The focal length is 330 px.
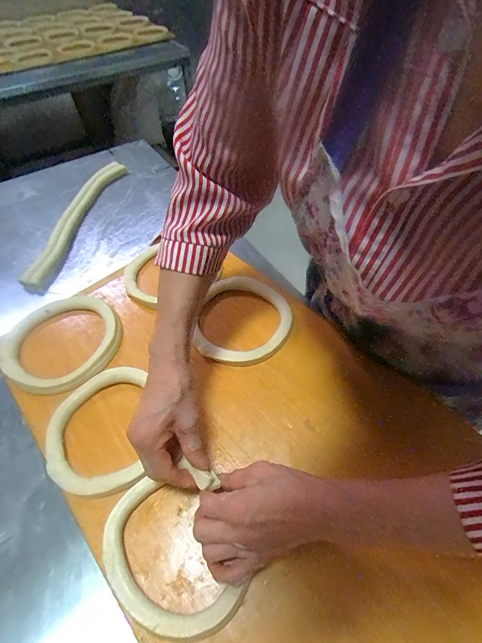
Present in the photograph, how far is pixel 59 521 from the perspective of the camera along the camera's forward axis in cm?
37.2

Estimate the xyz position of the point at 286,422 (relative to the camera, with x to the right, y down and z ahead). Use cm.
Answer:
(5.7, 12.7, 41.5)

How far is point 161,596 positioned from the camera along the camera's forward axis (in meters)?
0.321

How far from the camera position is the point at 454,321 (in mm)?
233

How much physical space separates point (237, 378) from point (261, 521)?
0.635 feet

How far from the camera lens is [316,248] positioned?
0.304 meters

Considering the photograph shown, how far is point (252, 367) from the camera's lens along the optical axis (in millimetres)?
462

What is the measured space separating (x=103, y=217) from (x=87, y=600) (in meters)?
0.639

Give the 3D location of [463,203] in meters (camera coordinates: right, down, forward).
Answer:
(0.135, -0.071, 0.201)

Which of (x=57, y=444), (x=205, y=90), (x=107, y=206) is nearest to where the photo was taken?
(x=205, y=90)

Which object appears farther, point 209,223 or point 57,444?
point 57,444

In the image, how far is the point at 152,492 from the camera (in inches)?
14.70

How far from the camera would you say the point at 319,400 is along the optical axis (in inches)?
16.81

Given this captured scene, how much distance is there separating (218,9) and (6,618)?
567 mm

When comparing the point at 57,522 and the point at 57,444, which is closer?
the point at 57,522

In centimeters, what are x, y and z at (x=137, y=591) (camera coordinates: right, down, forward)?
(-9.9, 25.8, 31.7)

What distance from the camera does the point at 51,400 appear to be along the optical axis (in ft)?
1.450

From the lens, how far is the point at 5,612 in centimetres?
32.6

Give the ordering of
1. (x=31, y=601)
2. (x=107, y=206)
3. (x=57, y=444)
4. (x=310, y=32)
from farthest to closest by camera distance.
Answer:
(x=107, y=206) > (x=57, y=444) > (x=31, y=601) > (x=310, y=32)

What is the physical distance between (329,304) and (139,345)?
0.284m

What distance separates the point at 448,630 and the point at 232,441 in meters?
0.256

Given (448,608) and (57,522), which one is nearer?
(448,608)

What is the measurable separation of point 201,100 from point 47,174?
2.280 feet
